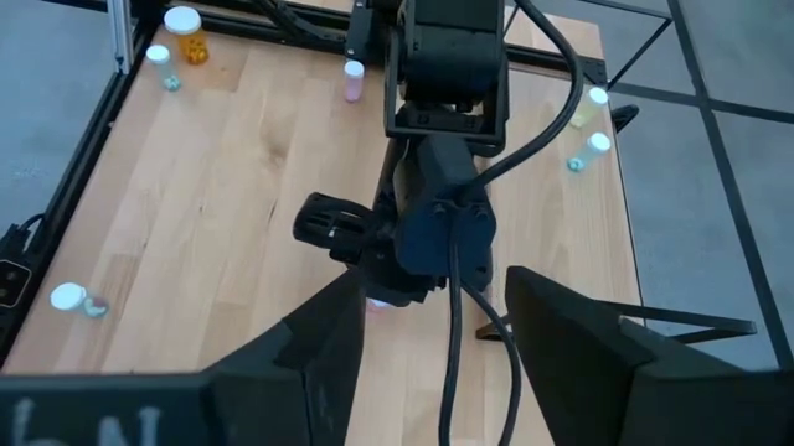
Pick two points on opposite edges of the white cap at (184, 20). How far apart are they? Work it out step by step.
Actual size ≈ 4.7 cm
Endpoints: (164, 20), (200, 20)
Size in the image = 200 - 164 = 36 px
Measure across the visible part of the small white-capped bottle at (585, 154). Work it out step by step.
Actual size ≈ 6.6 cm
Endpoints: (569, 168), (607, 137)
Size in the image = √((607 - 569)² + (168 - 137)²) = 49 px
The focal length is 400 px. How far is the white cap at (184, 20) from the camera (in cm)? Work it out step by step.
Depth = focal length × actual size / size in the image = 400 × 4.7 / 36 = 52.2 cm
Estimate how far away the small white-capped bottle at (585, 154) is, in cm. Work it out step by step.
Depth = focal length × actual size / size in the image = 400 × 6.6 / 49 = 53.9 cm
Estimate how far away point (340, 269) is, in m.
0.51
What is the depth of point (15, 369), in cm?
41.2
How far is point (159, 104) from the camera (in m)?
0.56
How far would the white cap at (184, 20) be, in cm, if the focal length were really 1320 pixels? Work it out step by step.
Depth = focal length × actual size / size in the image = 1320 × 4.7 / 36 = 172.3 cm
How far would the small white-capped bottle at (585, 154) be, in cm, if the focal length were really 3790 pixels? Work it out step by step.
Depth = focal length × actual size / size in the image = 3790 × 6.6 / 49 = 510.5 cm
